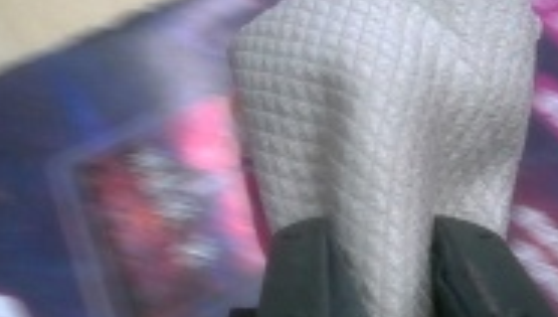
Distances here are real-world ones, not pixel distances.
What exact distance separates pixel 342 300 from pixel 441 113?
0.104ft

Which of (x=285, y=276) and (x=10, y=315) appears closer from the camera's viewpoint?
(x=285, y=276)

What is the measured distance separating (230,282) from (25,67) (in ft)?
0.199

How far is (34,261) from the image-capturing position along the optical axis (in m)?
0.114

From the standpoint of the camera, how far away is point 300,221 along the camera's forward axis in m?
0.093

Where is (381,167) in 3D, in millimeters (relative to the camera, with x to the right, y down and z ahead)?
(14, 1, 88)

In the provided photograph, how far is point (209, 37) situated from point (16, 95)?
0.129 ft

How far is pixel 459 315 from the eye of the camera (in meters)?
0.075

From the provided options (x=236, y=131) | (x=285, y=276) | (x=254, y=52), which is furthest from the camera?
(x=236, y=131)

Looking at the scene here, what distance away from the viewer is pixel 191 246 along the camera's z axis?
0.382ft

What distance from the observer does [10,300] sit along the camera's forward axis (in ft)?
0.361

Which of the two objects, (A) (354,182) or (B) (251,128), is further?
(B) (251,128)

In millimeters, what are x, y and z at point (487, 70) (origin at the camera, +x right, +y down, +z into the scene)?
(32, -13, 99)

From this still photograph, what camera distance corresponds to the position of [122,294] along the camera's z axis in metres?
0.111

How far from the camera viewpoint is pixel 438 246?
87mm

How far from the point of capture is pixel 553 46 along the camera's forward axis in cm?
14.3

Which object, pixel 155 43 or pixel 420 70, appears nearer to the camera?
pixel 420 70

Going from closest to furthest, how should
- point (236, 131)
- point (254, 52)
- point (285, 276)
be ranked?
point (285, 276), point (254, 52), point (236, 131)

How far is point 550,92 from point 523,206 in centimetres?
2.9

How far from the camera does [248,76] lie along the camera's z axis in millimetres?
104

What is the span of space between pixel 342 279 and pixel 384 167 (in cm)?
1.6

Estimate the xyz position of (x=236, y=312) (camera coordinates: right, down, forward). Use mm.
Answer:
(-5, 20, 82)

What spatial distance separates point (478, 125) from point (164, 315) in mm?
59
